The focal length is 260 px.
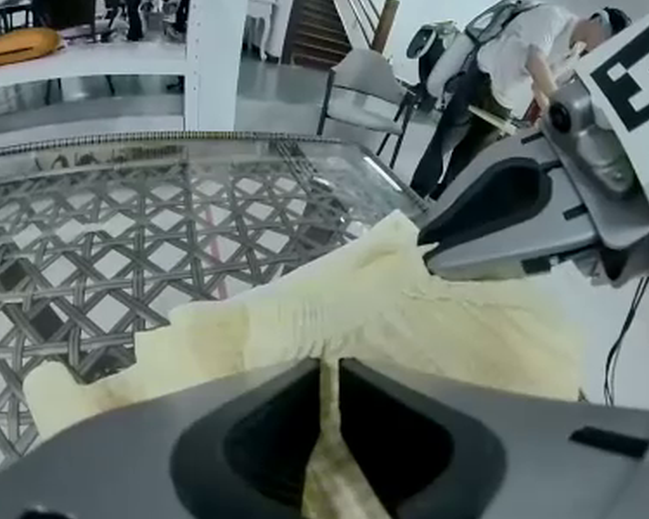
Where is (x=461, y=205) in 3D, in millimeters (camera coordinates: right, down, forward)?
(94, -36, 165)

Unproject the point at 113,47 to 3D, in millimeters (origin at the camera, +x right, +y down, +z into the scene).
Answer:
(-1015, -986, 797)

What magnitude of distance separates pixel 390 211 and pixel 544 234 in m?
0.19

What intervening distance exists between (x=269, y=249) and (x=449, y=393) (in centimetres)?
16.7

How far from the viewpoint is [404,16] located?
3.16 m

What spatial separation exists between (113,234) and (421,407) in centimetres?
23.1

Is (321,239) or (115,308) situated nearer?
(115,308)

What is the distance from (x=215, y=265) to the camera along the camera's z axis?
7.29 inches

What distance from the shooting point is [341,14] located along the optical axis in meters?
3.52

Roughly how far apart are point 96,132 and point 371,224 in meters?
1.56

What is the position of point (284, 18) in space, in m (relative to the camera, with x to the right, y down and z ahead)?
(-0.500, -3.013, 2.472)

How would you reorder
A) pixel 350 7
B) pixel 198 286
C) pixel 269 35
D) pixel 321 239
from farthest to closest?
pixel 350 7 → pixel 269 35 → pixel 321 239 → pixel 198 286

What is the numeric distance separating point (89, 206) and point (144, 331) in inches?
5.58

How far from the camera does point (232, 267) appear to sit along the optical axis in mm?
188

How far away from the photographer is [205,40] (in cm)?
97.2

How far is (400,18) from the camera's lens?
3.19 meters

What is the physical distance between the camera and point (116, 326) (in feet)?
0.44

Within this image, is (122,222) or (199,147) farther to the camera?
(199,147)

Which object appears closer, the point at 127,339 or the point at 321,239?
the point at 127,339

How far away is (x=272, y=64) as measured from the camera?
9.036 feet

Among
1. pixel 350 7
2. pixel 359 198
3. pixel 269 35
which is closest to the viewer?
pixel 359 198

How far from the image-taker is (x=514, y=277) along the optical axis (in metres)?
0.14

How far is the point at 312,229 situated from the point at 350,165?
0.502 ft
